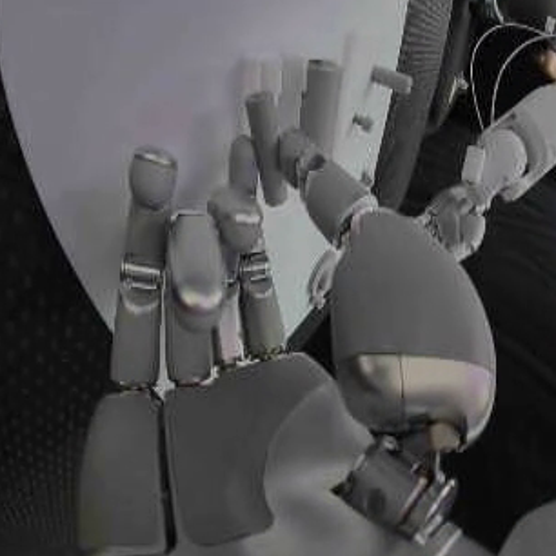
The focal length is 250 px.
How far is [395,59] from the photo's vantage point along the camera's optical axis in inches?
9.45

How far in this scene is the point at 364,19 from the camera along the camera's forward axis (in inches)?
6.17

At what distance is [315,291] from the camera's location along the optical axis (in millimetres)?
346

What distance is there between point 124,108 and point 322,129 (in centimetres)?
11.8

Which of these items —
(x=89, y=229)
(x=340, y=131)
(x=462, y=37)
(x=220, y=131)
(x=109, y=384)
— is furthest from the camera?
(x=462, y=37)

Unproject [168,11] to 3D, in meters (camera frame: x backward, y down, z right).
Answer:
(-0.070, -0.087, -0.049)

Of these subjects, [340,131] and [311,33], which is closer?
[311,33]

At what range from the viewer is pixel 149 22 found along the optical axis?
0.07 m

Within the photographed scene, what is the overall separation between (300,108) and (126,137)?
11.1cm

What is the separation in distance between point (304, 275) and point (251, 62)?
231mm

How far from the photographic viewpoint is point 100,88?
6.9cm

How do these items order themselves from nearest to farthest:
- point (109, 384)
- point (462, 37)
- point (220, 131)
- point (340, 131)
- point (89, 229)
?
point (89, 229)
point (220, 131)
point (109, 384)
point (340, 131)
point (462, 37)

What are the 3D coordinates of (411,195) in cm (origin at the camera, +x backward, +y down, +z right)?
(-146.0, -42.1, 91.4)

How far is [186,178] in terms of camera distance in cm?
12.2

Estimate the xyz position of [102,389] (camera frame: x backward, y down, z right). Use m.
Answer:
(-0.148, 0.071, -0.125)

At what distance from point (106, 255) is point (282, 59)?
0.14 meters

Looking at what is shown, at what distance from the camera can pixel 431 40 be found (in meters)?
0.33

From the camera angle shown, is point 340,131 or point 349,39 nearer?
point 349,39

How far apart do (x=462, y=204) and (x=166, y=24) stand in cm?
46.7

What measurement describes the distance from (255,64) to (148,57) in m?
0.06

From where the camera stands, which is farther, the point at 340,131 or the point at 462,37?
the point at 462,37

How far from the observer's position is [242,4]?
89mm

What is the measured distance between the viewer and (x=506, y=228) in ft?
4.01
